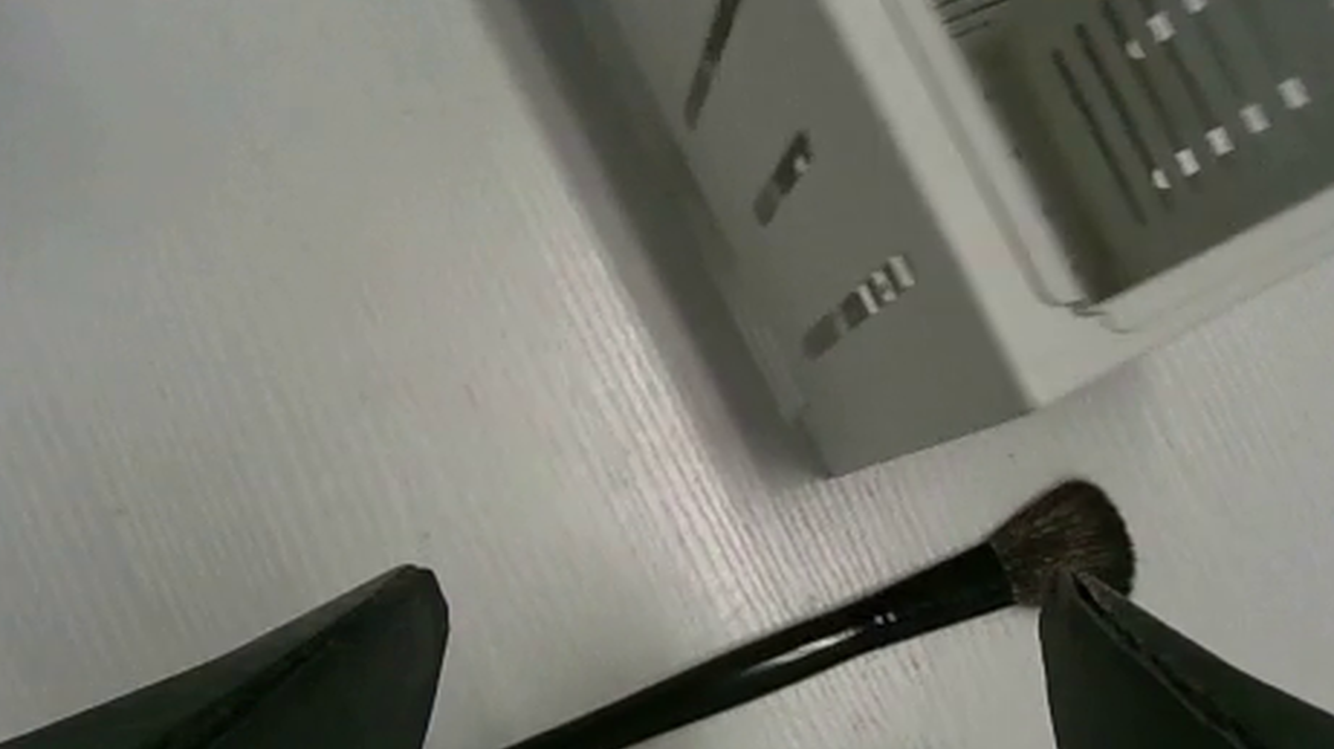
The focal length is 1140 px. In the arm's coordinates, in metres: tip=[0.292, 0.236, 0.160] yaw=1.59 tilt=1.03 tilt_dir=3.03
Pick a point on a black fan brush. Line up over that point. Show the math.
Black fan brush: at (1066, 527)
Spot straight below the gripper: (631, 606)
Offset right in the image ≈ 0.116 m
Offset up in the image ≈ 0.023 m
Image right, in the arm's axes = (cos(yaw), sin(yaw)) = (cos(1.59), sin(1.59)) = (-0.019, 1.000)
Image up, in the arm's axes = (-sin(yaw), cos(yaw)) = (-1.000, -0.019)
Move = offset right × image right + offset up × image up = 0.116 × (-0.019, 1.000) + 0.023 × (-1.000, -0.019) = (-0.025, 0.116) m
New position = tip + move = (0.292, 0.236) + (-0.025, 0.116) = (0.267, 0.352) m
Length of the move = √((-0.025)² + 0.116²) = 0.119 m
Lined up before the move (within 0.02 m)? 0.119 ≥ 0.02, so no
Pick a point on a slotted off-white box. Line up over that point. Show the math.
Slotted off-white box: at (1028, 56)
Spot straight below the gripper: (631, 606)
Offset right in the image ≈ 0.094 m
Offset up in the image ≈ 0.142 m
Image right, in the arm's axes = (cos(yaw), sin(yaw)) = (cos(1.59), sin(1.59)) = (-0.019, 1.000)
Image up, in the arm's axes = (-sin(yaw), cos(yaw)) = (-1.000, -0.019)
Move = offset right × image right + offset up × image up = 0.094 × (-0.019, 1.000) + 0.142 × (-1.000, -0.019) = (-0.144, 0.091) m
New position = tip + move = (0.292, 0.236) + (-0.144, 0.091) = (0.148, 0.327) m
Length of the move = √((-0.144)² + 0.091²) = 0.170 m
Lined up before the move (within 0.02 m)? 0.170 ≥ 0.02, so no
